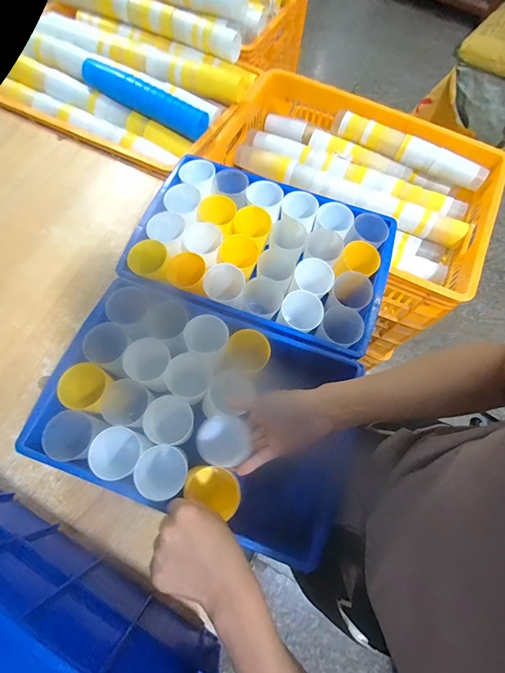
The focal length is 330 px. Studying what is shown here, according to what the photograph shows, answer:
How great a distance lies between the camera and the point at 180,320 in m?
0.493

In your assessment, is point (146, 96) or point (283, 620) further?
point (283, 620)

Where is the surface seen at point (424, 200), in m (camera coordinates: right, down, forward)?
(0.433, -0.343, 0.827)

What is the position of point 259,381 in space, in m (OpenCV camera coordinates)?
(0.010, 0.065, 0.475)

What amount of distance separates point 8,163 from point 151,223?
1.607 feet

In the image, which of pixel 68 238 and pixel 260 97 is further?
pixel 260 97

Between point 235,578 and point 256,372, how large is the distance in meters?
0.244

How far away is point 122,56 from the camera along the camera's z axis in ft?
2.780

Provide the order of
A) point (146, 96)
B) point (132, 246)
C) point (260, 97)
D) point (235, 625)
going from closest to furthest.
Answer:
point (235, 625) < point (132, 246) < point (146, 96) < point (260, 97)

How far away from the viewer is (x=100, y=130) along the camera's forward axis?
0.782m

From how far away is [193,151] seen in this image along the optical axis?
764 mm

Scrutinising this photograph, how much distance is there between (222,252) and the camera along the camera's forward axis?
544 millimetres

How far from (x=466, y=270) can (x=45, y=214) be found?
0.906 meters

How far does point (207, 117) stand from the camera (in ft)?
2.522

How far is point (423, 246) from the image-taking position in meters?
0.815

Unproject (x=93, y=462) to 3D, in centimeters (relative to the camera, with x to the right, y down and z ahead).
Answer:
(-20.2, 16.1, 41.8)

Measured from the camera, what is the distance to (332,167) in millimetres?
846

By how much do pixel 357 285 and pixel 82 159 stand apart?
683mm

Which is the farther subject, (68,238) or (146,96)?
(146,96)

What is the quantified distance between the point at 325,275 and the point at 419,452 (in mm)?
288

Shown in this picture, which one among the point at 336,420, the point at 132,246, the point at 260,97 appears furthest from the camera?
the point at 260,97

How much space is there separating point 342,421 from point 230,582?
18.9 cm

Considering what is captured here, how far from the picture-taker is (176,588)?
11.97 inches
